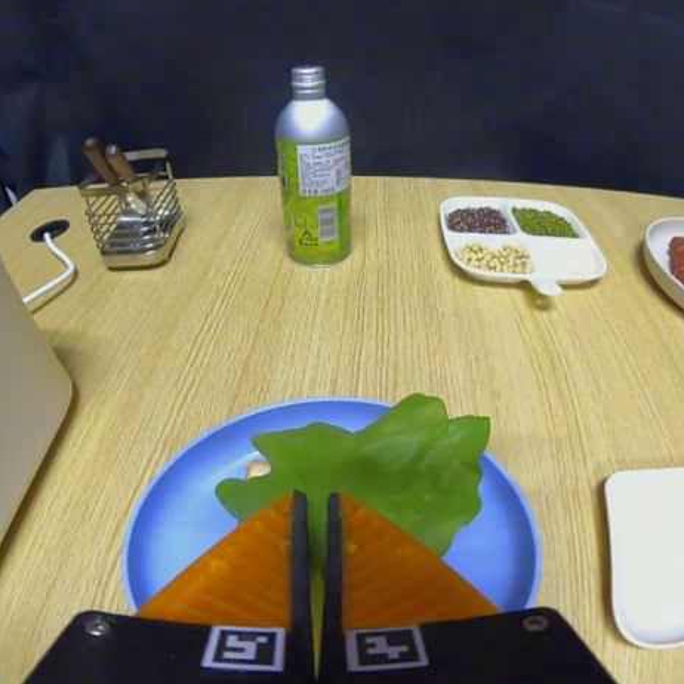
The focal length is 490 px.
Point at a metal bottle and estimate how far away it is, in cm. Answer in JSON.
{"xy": [310, 131], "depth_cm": 36.8}
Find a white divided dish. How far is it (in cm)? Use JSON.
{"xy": [566, 256], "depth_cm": 42.5}
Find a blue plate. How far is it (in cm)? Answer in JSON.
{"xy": [178, 523], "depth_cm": 22.2}
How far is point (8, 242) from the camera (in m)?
0.526
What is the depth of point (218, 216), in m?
0.545
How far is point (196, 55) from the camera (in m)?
0.609
